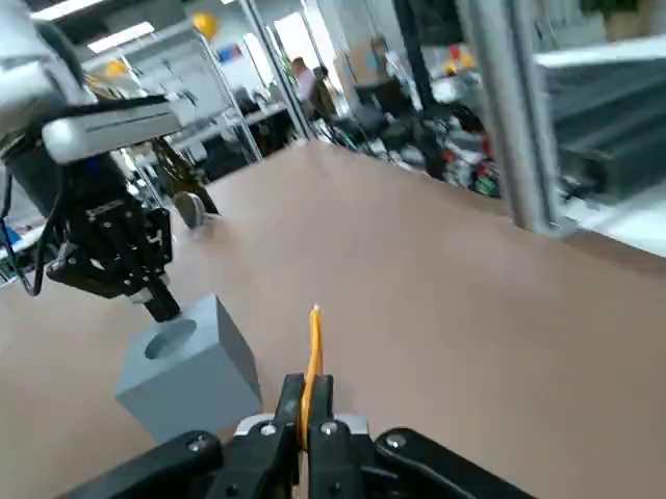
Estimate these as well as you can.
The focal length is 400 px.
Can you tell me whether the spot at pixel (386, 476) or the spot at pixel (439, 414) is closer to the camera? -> spot at pixel (386, 476)
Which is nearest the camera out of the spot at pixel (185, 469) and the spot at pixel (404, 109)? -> spot at pixel (185, 469)
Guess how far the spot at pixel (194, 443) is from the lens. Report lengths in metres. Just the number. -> 0.101
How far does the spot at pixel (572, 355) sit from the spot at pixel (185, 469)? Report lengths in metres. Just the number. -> 0.274
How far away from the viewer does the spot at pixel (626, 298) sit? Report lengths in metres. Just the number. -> 0.303
